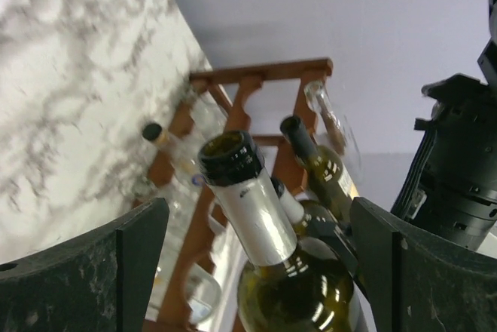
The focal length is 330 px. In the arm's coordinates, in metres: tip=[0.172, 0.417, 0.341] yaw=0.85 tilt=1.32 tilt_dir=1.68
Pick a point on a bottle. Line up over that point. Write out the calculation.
Bottle: at (299, 303)
Going straight down, the gripper lands at: (258, 203)
Offset right in the image: about 0.023 m
Offset up in the image: about -0.057 m
Image right, in the arm's axes = (cos(yaw), sin(yaw)) = (cos(0.85), sin(0.85)) = (0.660, 0.751)
Image up, in the arm's axes = (-sin(yaw), cos(yaw)) = (-0.751, 0.660)
Move = offset right * image right + offset up * image up = 0.023 * (0.660, 0.751) + (-0.057) * (-0.751, 0.660) = (0.058, -0.020) m
Goal = tip + move = (0.172, 0.417) + (0.058, -0.020) = (0.230, 0.397) m
Length of the move = sqrt(0.058^2 + (-0.020)^2) = 0.061 m
Lined up before the move (within 0.02 m)? 0.061 >= 0.02, so no
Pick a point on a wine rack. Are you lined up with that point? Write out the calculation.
Wine rack: at (286, 72)
Going straight down, the gripper lands at: (258, 203)
Offset right in the image: about 0.388 m
Offset up in the image: about 0.134 m
Image right, in the arm's axes = (cos(yaw), sin(yaw)) = (cos(0.85), sin(0.85)) = (0.660, 0.751)
Image up, in the arm's axes = (-sin(yaw), cos(yaw)) = (-0.751, 0.660)
Move = offset right * image right + offset up * image up = 0.388 * (0.660, 0.751) + 0.134 * (-0.751, 0.660) = (0.155, 0.380) m
Goal = tip + move = (0.172, 0.417) + (0.155, 0.380) = (0.327, 0.797) m
Length of the move = sqrt(0.155^2 + 0.380^2) = 0.410 m
Lined up (within 0.02 m)? 0.410 >= 0.02, so no
